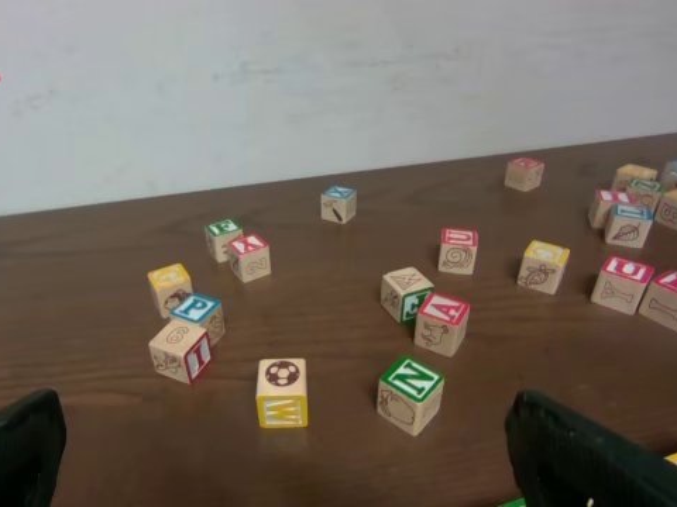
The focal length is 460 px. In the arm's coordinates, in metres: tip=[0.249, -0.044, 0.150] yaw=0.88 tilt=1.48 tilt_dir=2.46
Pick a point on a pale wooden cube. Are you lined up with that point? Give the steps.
Pale wooden cube: at (411, 385)
Spot straight below the gripper: below the image
Error right in the image ≈ 0.070 m
Error up in the image ≈ 0.127 m
Image right, in the arm's axes = (cos(yaw), sin(yaw)) = (cos(0.88), sin(0.88)) = (0.637, 0.771)
Image up, in the arm's axes = (-sin(yaw), cos(yaw)) = (-0.771, 0.637)
Move = error right · image right + error up · image up = 0.070 · (0.637, 0.771) + 0.127 · (-0.771, 0.637) = (-0.053, 0.135) m
Target = tip + move = (0.249, -0.044) + (-0.053, 0.135) = (0.196, 0.091) m
Distance to move = √((-0.053)² + 0.135²) = 0.145 m
Lined up (within 0.02 m)? 0.145 ≥ 0.02, so no
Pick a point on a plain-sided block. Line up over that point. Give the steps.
Plain-sided block: at (457, 240)
Spot straight below the gripper: below the image
Error right in the image ≈ 0.150 m
Error up in the image ≈ 0.290 m
Image right, in the arm's axes = (cos(yaw), sin(yaw)) = (cos(0.88), sin(0.88)) = (0.637, 0.771)
Image up, in the arm's axes = (-sin(yaw), cos(yaw)) = (-0.771, 0.637)
Move = error right · image right + error up · image up = 0.150 · (0.637, 0.771) + 0.290 · (-0.771, 0.637) = (-0.128, 0.300) m
Target = tip + move = (0.249, -0.044) + (-0.128, 0.300) = (0.121, 0.256) m
Distance to move = √((-0.128)² + 0.300²) = 0.326 m
Lined up already (within 0.02 m)? 0.326 ≥ 0.02, so no
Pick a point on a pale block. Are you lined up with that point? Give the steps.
Pale block: at (282, 396)
Spot straight below the gripper: below the image
Error right in the image ≈ -0.005 m
Error up in the image ≈ 0.123 m
Image right, in the arm's axes = (cos(yaw), sin(yaw)) = (cos(0.88), sin(0.88)) = (0.637, 0.771)
Image up, in the arm's axes = (-sin(yaw), cos(yaw)) = (-0.771, 0.637)
Move = error right · image right + error up · image up = -0.005 · (0.637, 0.771) + 0.123 · (-0.771, 0.637) = (-0.098, 0.074) m
Target = tip + move = (0.249, -0.044) + (-0.098, 0.074) = (0.151, 0.030) m
Distance to move = √((-0.098)² + 0.074²) = 0.123 m
Lined up (within 0.02 m)? 0.123 ≥ 0.02, so no
